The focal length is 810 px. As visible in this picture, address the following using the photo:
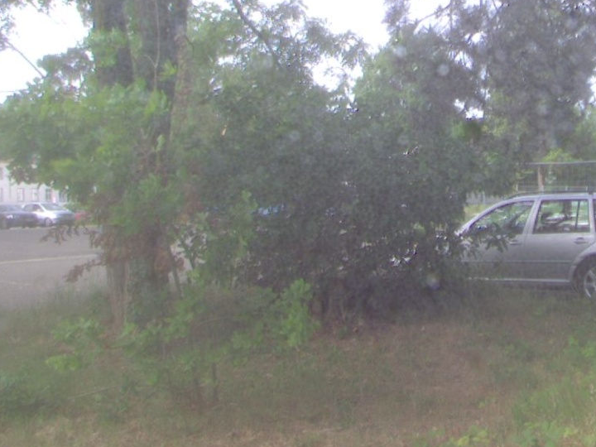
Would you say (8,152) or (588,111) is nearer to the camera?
(8,152)

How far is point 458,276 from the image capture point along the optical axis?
7673mm

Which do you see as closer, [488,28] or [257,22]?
[488,28]

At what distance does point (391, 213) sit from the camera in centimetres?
740

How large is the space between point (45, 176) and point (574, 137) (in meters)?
5.70

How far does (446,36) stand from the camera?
7.46m

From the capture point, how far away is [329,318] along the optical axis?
320 inches

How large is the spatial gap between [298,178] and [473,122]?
92.8 inches

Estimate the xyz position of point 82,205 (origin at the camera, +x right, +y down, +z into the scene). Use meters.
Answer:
(-1.25, -0.11, 5.05)

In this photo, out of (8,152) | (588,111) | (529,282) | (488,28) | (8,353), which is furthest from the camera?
(529,282)

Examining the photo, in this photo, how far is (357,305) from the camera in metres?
8.78

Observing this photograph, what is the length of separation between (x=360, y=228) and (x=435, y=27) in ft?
7.20

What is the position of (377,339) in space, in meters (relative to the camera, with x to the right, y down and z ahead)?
(0.78, 1.06, 7.72)

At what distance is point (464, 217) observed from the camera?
7.04 metres

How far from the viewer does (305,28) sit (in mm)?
9610

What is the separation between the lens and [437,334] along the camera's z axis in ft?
25.0

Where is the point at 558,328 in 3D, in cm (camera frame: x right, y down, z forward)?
(266, 103, 805)

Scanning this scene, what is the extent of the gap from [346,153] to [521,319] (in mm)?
2620

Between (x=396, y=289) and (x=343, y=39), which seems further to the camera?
(x=343, y=39)

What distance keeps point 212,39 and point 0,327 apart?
4.97 m

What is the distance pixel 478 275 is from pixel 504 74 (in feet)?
7.30

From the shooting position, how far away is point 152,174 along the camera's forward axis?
4.61 metres

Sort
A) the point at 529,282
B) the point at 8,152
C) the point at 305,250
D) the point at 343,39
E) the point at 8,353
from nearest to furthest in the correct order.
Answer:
1. the point at 8,152
2. the point at 8,353
3. the point at 305,250
4. the point at 529,282
5. the point at 343,39
